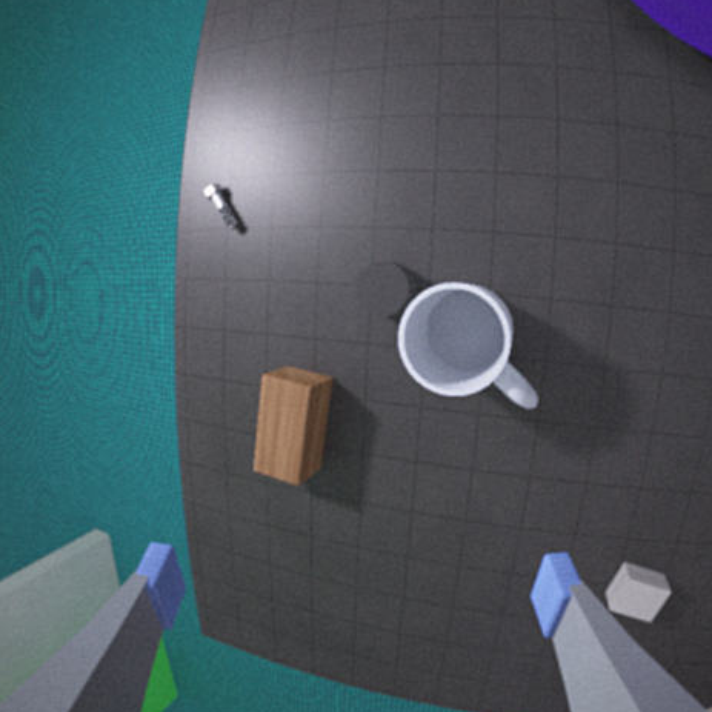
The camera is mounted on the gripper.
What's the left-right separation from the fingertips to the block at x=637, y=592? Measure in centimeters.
right by 22.5 centimetres
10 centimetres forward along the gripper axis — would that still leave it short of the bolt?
yes
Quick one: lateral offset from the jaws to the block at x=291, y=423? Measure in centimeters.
left by 6.1 centimetres
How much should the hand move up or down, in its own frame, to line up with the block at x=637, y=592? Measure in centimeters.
down by 21.5 centimetres
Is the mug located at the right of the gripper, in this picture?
yes
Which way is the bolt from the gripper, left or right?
left
